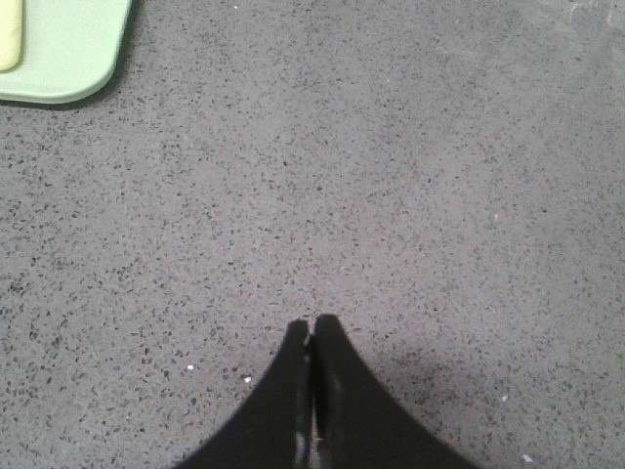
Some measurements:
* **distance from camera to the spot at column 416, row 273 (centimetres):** 27.2
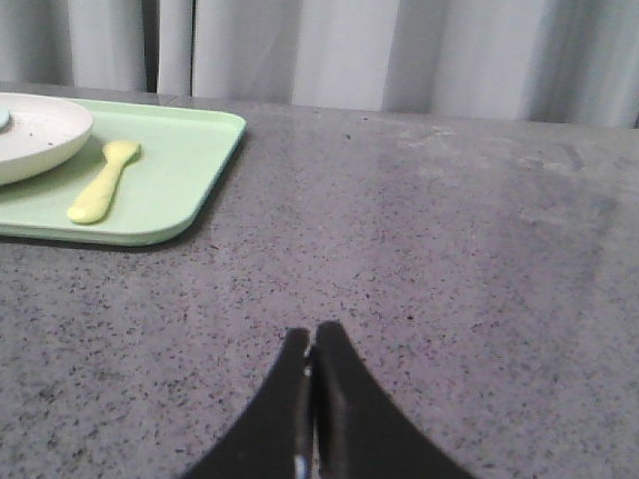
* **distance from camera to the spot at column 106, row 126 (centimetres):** 51.4
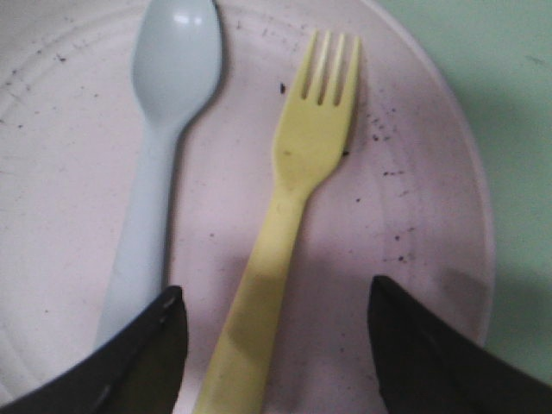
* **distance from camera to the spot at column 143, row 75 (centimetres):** 15.8
